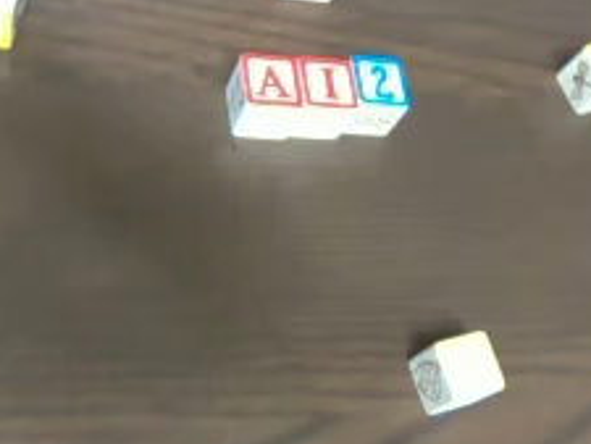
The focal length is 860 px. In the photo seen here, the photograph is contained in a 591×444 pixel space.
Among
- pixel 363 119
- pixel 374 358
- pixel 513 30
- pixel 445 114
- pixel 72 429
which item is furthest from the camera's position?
pixel 513 30

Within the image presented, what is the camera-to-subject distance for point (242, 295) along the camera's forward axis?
409 mm

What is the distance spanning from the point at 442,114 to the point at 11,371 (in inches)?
11.00

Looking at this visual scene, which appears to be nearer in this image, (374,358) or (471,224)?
(374,358)

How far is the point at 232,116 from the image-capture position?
44.6 centimetres

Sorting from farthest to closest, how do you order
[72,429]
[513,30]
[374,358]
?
1. [513,30]
2. [374,358]
3. [72,429]

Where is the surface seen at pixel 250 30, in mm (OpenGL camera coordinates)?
(-24, 103, -479)

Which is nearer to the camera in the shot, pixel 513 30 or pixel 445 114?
pixel 445 114

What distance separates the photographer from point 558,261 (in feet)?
1.59

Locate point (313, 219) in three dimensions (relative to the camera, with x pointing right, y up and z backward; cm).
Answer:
(0.9, 0.1, -44.1)

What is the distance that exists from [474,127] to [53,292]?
0.854 feet

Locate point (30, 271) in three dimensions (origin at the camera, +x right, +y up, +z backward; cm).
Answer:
(-11.8, -2.3, -37.9)

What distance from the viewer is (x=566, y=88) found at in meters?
0.54

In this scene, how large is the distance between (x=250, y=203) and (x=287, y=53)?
0.10 meters

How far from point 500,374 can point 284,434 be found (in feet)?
0.35

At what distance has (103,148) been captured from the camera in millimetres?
418

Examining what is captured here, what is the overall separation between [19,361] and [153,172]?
0.374 ft

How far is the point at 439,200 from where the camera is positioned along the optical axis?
0.47 metres

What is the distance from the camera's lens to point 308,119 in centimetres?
44.4

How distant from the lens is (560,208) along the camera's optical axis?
0.50 m

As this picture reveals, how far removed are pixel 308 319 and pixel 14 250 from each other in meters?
0.14

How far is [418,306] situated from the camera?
440mm
